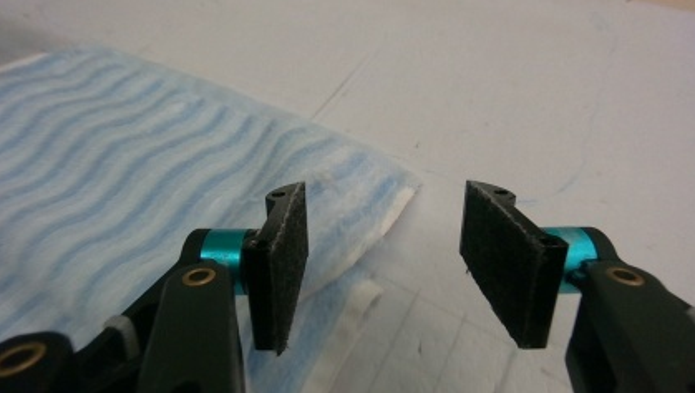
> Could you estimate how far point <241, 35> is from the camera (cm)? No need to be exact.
Roughly 25 cm.
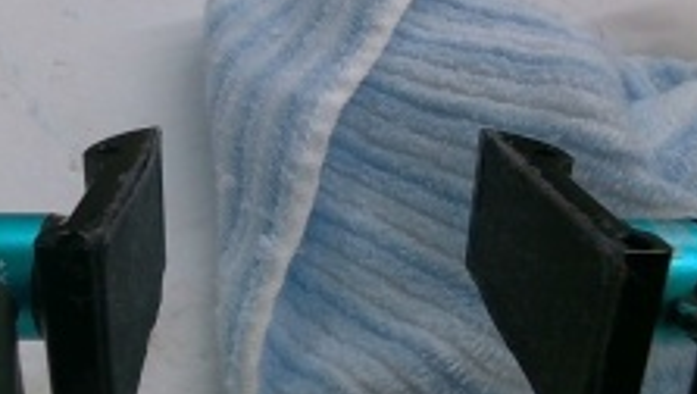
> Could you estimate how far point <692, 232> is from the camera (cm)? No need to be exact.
Roughly 9 cm.
